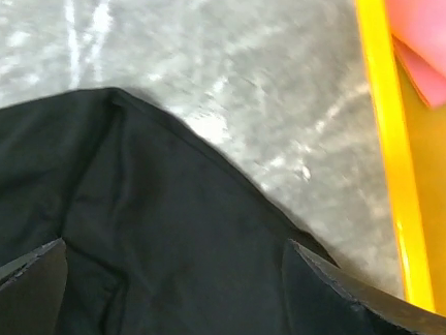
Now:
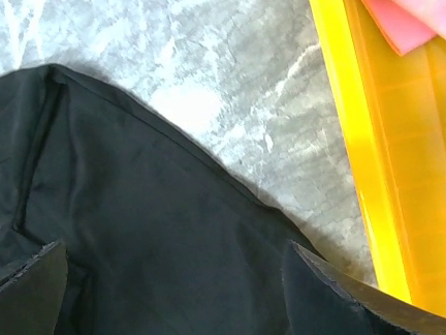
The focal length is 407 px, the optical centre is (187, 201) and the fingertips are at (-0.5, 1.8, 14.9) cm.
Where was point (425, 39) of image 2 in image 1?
out of view
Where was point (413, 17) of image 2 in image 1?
[443, 77]
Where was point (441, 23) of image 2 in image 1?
out of view
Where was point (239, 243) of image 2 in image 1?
[273, 262]
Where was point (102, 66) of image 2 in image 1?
[156, 93]
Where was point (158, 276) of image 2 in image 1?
[190, 288]
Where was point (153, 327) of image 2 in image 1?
out of view
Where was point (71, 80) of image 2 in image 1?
[129, 103]
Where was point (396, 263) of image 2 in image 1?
[424, 286]
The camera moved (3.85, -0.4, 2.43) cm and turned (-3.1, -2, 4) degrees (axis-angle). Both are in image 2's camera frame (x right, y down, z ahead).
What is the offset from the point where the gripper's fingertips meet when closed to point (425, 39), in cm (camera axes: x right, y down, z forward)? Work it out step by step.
In image 1: out of view, so can't triangulate
Depth by eye: about 19.3 cm
Right of the camera: about 11.5 cm
Down from the camera: about -7.8 cm
Offset = (right, down, depth) - fingertips = (11.5, -7.8, 19.3) - (-0.5, 1.8, 14.9) = (12.0, -9.6, 4.4) cm
If I closed now, would that point be between the fingertips? no
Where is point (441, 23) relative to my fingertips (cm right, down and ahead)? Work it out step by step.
In image 1: out of view, so can't triangulate
Depth by eye: about 18.2 cm
Right of the camera: about 11.5 cm
Down from the camera: about -8.1 cm
Offset = (right, down, depth) - fingertips = (11.5, -8.1, 18.2) - (-0.5, 1.8, 14.9) = (12.0, -9.9, 3.3) cm
If I closed now, would that point be between the fingertips? no
